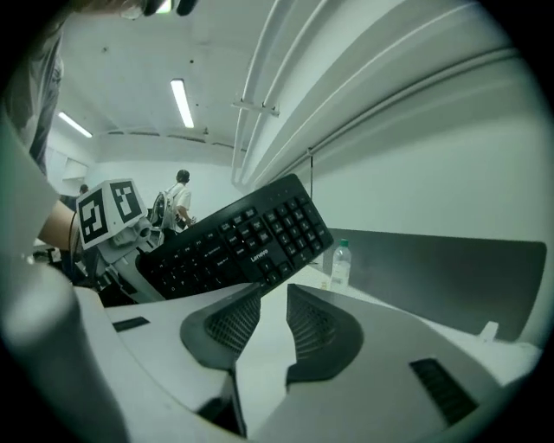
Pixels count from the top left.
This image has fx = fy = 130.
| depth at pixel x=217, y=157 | 3.7 meters. |
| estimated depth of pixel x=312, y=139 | 1.1 meters. |
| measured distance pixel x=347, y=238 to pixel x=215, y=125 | 4.0 meters. |
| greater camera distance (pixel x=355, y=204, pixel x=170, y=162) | Pixel x=170, y=162. |
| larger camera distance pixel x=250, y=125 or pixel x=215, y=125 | Pixel x=215, y=125. |
